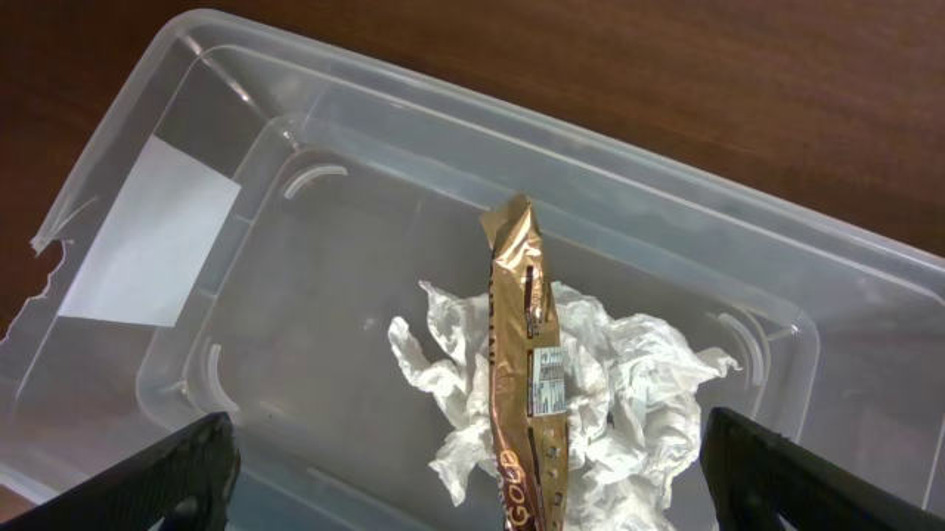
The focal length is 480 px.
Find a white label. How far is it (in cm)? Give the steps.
Pixel: (550, 403)
Edge pixels: (549, 348), (549, 413)
Apparent size = 413 − 348 = 65 px
Physical size ≈ 2.9 cm
Depth = focal length × physical size / apparent size = 480 × 2.9 / 65 = 21.4 cm
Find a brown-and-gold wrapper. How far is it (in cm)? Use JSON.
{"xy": [526, 363], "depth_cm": 21.0}
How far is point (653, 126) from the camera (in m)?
0.28
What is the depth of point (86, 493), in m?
0.06
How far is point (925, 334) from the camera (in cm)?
16.5
